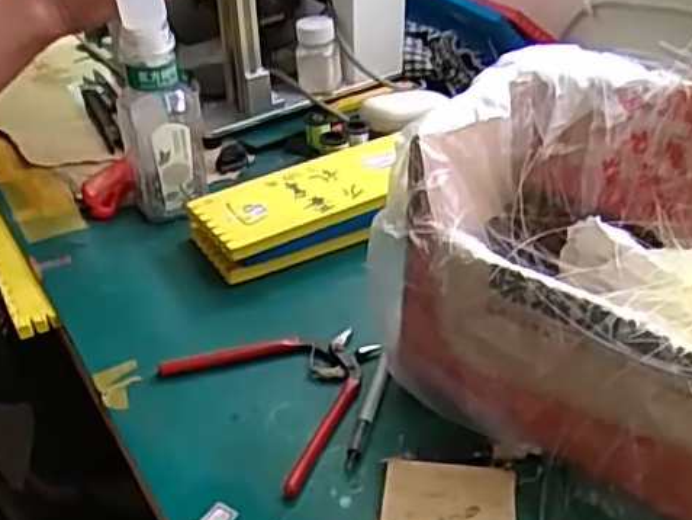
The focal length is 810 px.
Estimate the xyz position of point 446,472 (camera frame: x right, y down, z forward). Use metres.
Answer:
(0.057, 0.121, 0.458)

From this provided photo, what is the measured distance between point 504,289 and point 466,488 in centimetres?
11.3

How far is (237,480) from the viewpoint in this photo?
1.535 feet

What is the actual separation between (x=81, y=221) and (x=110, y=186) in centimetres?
4.1

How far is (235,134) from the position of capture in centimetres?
78.6

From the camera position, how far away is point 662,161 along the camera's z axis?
50.0 cm

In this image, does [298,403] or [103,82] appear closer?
[298,403]

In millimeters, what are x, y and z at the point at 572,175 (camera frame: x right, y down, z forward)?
(145, -54, 532)

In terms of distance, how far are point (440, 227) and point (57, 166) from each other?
1.401ft

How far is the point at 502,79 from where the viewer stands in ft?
1.630

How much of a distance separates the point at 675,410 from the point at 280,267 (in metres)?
0.327

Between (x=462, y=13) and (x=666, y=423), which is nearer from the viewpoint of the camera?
(x=666, y=423)

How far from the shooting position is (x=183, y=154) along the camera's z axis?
66.0cm

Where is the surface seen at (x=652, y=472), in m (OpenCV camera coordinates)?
(0.153, 0.106, 0.402)

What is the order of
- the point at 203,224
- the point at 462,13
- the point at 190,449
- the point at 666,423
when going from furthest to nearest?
the point at 462,13, the point at 203,224, the point at 190,449, the point at 666,423

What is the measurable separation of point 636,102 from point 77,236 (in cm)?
41.9

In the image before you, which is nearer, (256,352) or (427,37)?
(256,352)

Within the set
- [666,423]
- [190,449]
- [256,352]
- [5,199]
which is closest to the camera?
[666,423]

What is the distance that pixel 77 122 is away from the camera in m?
0.822

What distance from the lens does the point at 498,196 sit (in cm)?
52.3

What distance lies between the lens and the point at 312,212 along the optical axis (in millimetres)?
630

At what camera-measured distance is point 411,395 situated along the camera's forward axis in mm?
525

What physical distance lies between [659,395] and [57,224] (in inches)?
19.12
